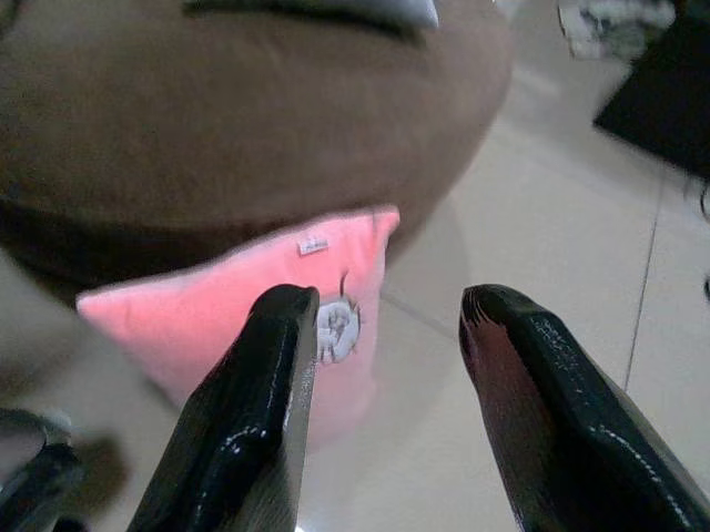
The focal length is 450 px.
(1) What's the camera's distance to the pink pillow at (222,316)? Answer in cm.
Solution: About 37.4 cm.
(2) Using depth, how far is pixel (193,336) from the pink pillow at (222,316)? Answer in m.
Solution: About 0.028 m.
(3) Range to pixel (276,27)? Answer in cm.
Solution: About 48.3 cm.
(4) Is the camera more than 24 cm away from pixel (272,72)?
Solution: Yep.
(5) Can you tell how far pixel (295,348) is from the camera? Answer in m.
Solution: About 0.071 m.
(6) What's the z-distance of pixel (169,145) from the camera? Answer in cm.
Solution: About 40.4 cm.
